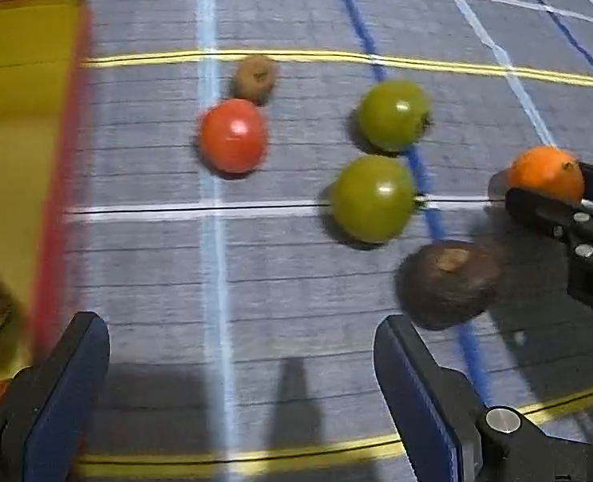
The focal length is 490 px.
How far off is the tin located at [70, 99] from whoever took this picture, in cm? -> 17.5
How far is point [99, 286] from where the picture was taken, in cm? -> 18.8
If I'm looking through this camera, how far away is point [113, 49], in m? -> 0.266
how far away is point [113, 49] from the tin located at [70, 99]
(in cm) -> 11.1
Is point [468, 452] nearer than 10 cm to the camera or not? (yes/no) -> Yes
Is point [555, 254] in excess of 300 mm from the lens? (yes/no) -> No
